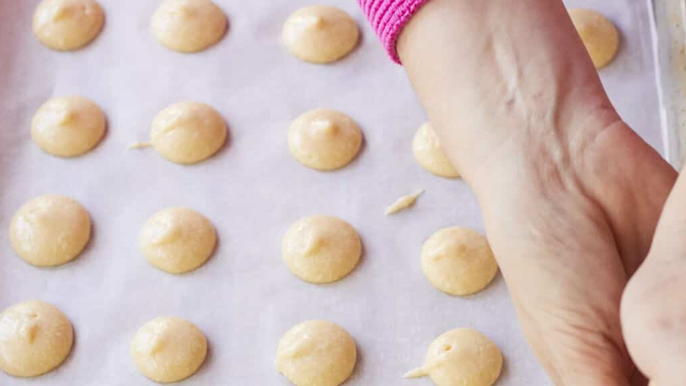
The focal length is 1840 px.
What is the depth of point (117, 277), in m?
0.787
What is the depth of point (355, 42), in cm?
83.1
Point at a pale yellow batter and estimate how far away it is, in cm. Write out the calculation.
Position in the image: (461, 362)
Edges: (409, 370), (502, 358)
Apparent span = sqrt((502 - 409)^2 + (370 - 358)^2) = 94 px
Real span: about 3.8 cm
Depth = focal length * real span / apparent span = 1840 * 3.8 / 94 = 74.4 cm
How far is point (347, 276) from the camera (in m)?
0.780
